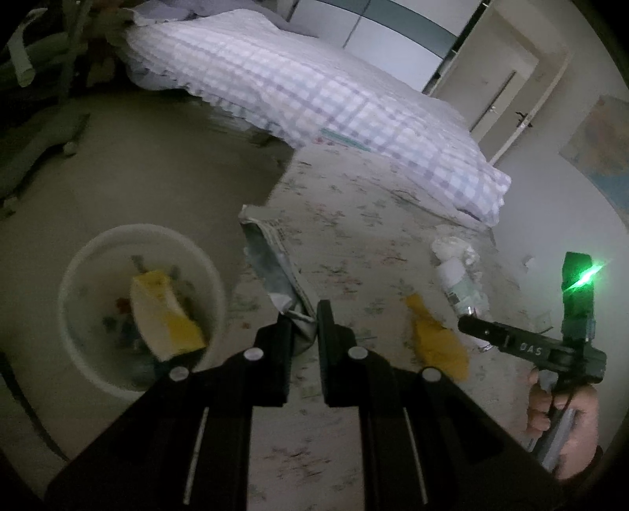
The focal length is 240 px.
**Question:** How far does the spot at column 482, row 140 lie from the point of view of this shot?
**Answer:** 207.0 centimeters

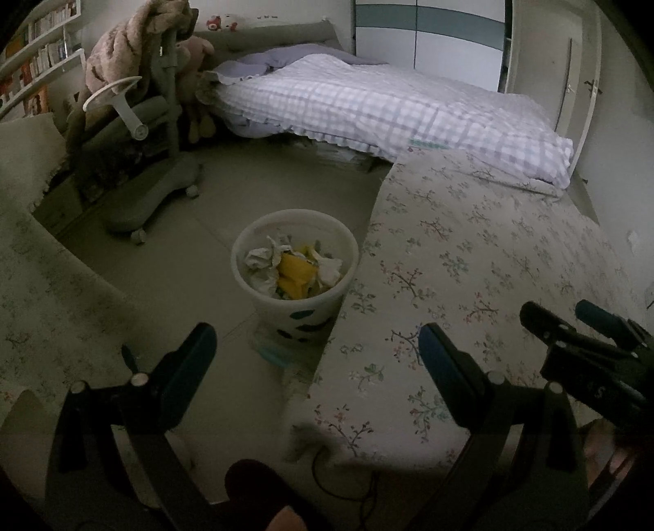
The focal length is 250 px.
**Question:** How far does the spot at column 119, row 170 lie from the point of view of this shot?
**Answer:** 106.9 centimeters

